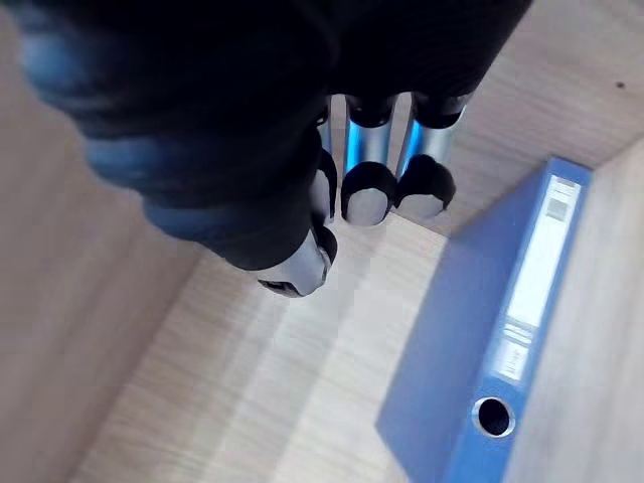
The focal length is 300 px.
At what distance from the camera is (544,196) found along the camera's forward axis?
10.31 inches

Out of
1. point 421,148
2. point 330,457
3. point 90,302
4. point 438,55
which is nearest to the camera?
point 438,55

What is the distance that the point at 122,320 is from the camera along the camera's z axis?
0.350m

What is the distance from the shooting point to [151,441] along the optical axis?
0.401 metres

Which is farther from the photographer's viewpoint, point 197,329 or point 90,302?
point 197,329

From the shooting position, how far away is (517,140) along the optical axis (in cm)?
28.9

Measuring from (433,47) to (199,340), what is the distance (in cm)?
45.0

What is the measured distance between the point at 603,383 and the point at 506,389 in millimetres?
62

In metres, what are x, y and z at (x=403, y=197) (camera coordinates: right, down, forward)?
(0.036, -0.023, 0.123)

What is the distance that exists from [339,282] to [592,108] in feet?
1.117

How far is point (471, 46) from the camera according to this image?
7.4 centimetres

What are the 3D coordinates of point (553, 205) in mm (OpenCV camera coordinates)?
(206, -42, 257)

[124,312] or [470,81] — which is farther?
[124,312]

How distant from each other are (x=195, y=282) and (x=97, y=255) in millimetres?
189

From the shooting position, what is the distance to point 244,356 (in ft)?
1.431

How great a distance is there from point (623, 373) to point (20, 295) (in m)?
0.397

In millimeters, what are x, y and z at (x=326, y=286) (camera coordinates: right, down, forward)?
(21, 50, 472)

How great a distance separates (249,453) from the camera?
0.401 metres

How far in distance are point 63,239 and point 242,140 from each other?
27.0cm

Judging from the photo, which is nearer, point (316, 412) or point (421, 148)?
point (421, 148)

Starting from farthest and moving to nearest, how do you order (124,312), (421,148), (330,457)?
(330,457), (124,312), (421,148)

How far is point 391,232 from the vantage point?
50.0 centimetres

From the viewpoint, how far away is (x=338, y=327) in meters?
0.456
